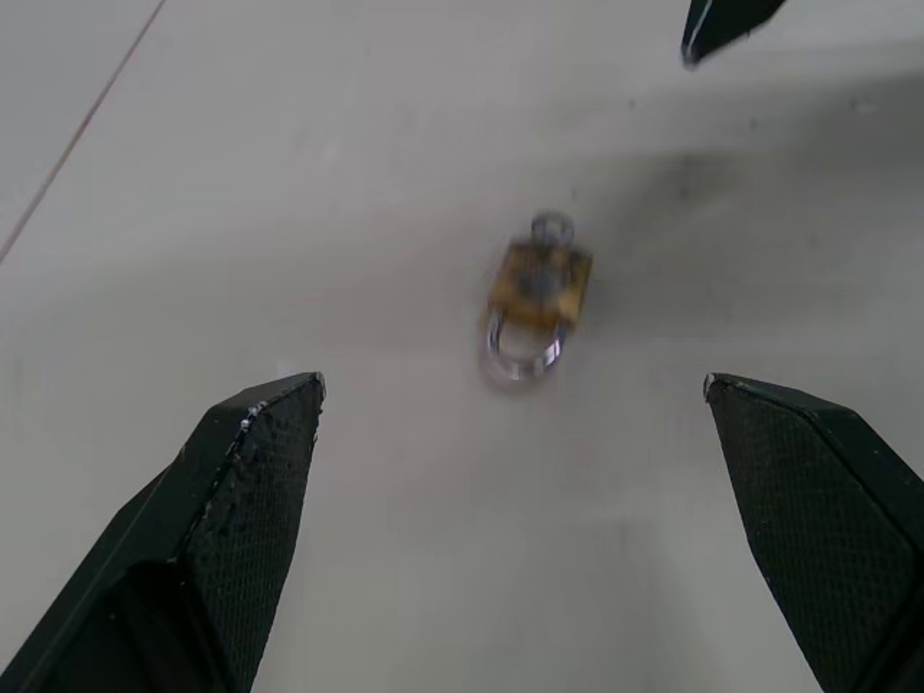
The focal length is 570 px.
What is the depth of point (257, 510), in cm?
7.1
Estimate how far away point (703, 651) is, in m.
0.09
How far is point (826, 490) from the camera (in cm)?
6.8
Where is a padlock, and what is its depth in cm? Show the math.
Pixel: (542, 285)
Opposite edges: (492, 284), (578, 315)
Span in pixels = √((578 - 492)² + (315 - 284)²) = 91 px
Actual span ≈ 2.3 cm
Distance from the camera = focal length · actual span / span in pixels = 570 · 2.3 / 91 = 14.4 cm
